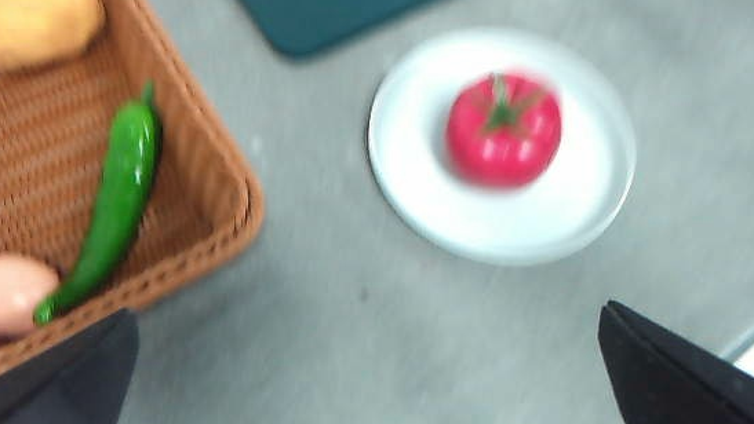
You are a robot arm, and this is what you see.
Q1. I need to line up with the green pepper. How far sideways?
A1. 15.6 cm to the left

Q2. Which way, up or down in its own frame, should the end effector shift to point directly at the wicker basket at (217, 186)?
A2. down

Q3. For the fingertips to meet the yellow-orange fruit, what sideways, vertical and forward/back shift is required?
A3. 22.5 cm to the left, 2.7 cm up, 32.7 cm forward

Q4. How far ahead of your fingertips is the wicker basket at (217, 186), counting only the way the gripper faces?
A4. 25.5 cm

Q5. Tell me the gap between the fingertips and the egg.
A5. 30.1 cm

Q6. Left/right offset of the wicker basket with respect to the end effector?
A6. 9.6 cm to the left

